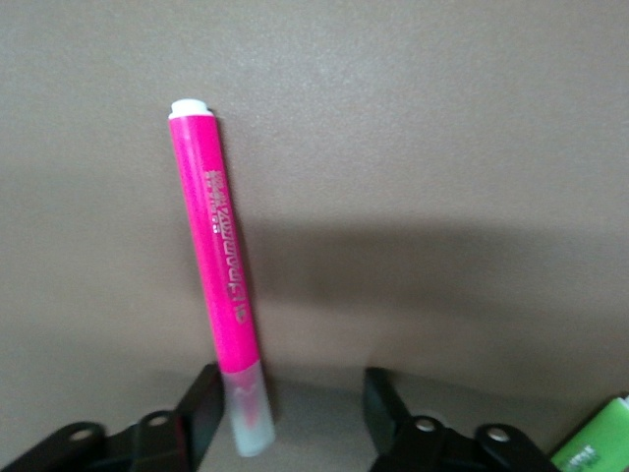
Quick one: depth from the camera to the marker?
approx. 13.6 cm
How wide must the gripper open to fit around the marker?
approx. 1.5 cm
